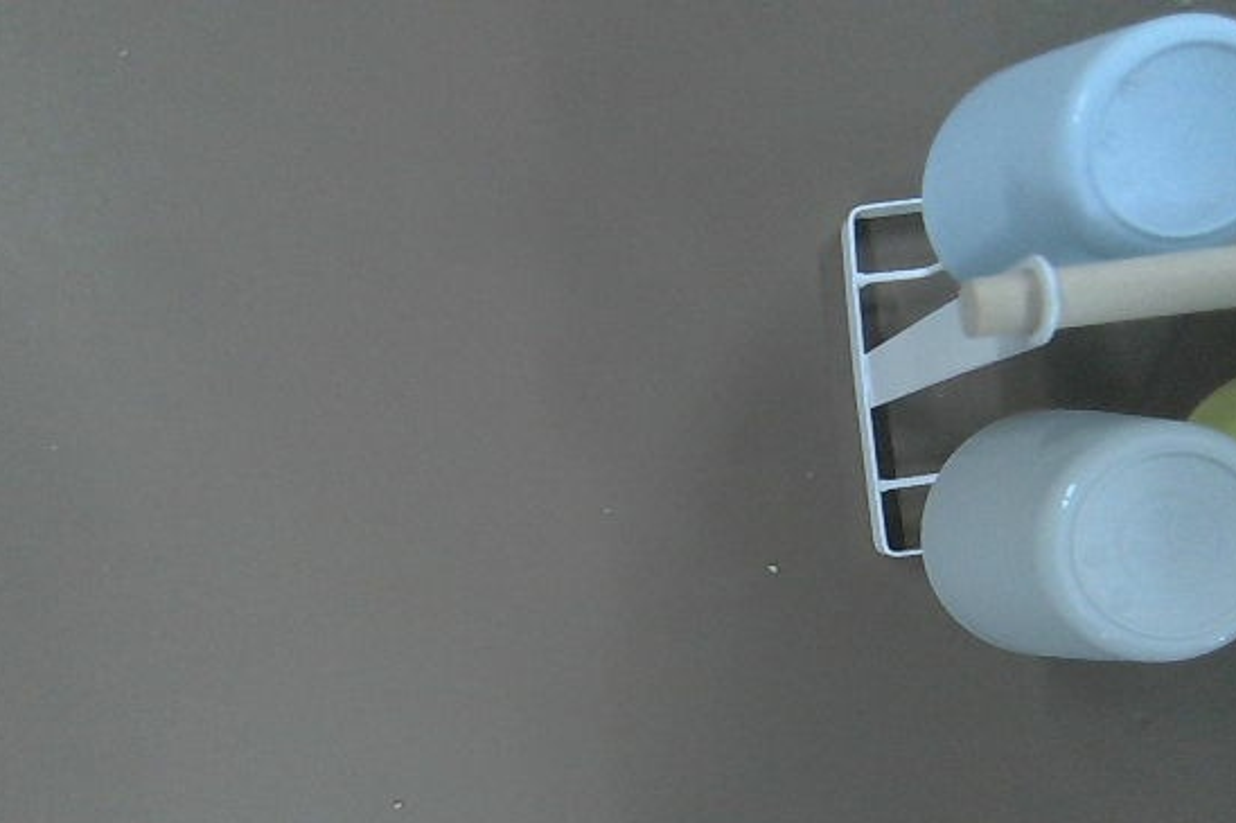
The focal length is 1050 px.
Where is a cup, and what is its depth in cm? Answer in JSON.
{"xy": [1086, 535], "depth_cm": 24.8}
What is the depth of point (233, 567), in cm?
43.5
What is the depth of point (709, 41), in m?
0.41
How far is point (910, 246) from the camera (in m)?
0.40
